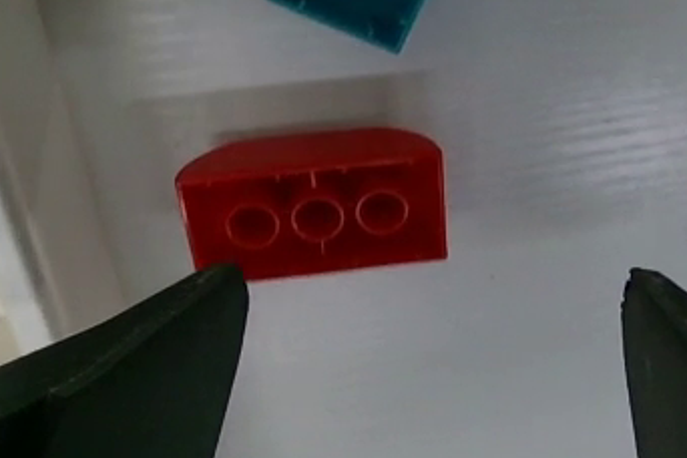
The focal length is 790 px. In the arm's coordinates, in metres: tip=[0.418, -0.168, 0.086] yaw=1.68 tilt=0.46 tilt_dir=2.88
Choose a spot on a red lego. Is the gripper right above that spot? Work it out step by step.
Red lego: pixel (288, 205)
Where the gripper would land: (392, 176)
Offset right in the picture ~ -0.026 m
Offset up in the picture ~ -0.006 m
Picture right, in the arm's axes = (cos(yaw), sin(yaw)) = (cos(1.68), sin(1.68)) = (-0.109, 0.994)
Picture up, in the arm's axes = (-sin(yaw), cos(yaw)) = (-0.994, -0.109)
Move = offset right * picture right + offset up * picture up = -0.026 * (-0.109, 0.994) + (-0.006) * (-0.994, -0.109) = (0.009, -0.025) m
Goal = tip + move = (0.418, -0.168) + (0.009, -0.025) = (0.427, -0.193) m
Distance to move = sqrt(0.009**2 + (-0.025)**2) = 0.027 m
Lined up (within 0.02 m)? 0.027 >= 0.02, so no
